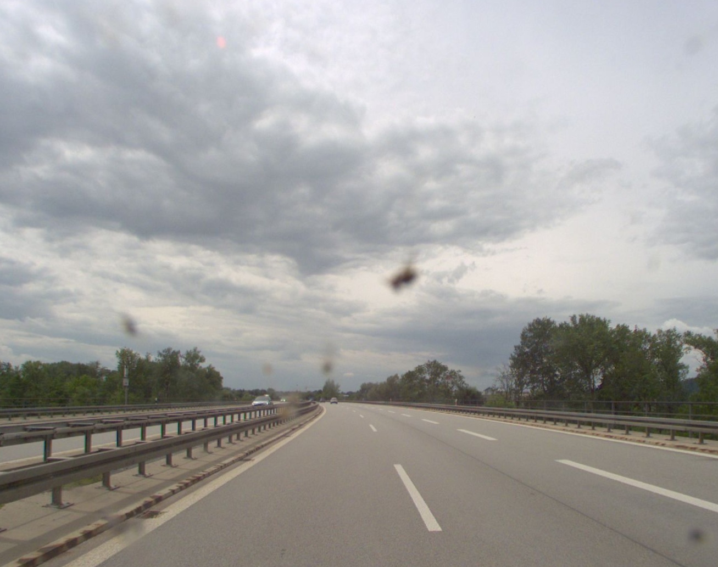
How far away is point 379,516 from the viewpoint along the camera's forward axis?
6295 mm

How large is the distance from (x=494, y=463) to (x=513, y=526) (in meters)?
5.90

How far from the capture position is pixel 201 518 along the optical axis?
6352 mm

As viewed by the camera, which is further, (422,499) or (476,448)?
(476,448)

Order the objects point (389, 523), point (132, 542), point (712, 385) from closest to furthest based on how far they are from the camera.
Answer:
point (132, 542), point (389, 523), point (712, 385)

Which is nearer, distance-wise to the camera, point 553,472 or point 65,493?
point 65,493

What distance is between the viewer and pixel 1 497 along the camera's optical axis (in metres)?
5.01

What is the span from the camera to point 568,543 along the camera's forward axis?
4.98 metres

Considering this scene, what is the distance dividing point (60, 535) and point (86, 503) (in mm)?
1438

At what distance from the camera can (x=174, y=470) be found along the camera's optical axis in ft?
32.7

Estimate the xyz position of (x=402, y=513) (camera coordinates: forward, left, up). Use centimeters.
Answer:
(641, -56, -289)

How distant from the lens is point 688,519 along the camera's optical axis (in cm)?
578

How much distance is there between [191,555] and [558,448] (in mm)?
11816

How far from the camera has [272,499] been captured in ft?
24.6

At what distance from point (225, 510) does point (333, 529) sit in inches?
73.9

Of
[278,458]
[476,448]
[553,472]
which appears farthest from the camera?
[476,448]

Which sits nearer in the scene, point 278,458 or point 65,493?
point 65,493

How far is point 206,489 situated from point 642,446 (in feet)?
39.9

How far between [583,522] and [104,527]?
5.68m

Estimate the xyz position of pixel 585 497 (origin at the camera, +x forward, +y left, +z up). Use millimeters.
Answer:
(7324, -3349, -3065)

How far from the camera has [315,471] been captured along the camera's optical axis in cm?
1053

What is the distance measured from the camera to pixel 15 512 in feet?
19.4

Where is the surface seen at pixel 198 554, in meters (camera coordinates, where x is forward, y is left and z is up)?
(4.89, 1.59, -2.61)
